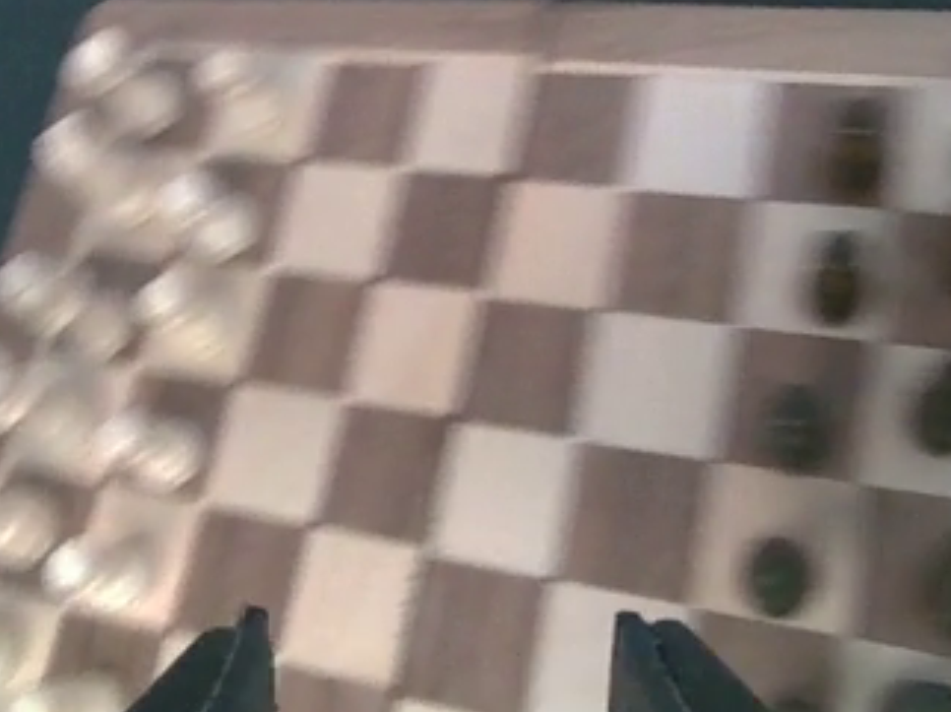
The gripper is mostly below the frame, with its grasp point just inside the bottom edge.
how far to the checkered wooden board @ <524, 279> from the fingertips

182 mm.

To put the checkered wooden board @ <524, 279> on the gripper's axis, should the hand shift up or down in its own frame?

Down.

